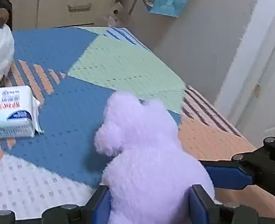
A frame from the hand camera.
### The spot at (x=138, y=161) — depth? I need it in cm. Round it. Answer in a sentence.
The depth of the spot at (x=138, y=161) is 16 centimeters.

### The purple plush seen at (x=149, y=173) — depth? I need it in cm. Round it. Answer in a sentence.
The depth of the purple plush seen at (x=149, y=173) is 15 centimeters.

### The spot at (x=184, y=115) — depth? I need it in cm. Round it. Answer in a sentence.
The depth of the spot at (x=184, y=115) is 30 centimeters.

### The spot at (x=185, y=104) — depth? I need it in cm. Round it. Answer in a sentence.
The depth of the spot at (x=185, y=104) is 32 centimeters.

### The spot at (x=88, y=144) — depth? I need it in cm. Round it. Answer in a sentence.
The depth of the spot at (x=88, y=144) is 24 centimeters.

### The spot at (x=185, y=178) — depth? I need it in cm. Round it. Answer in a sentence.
The depth of the spot at (x=185, y=178) is 16 centimeters.

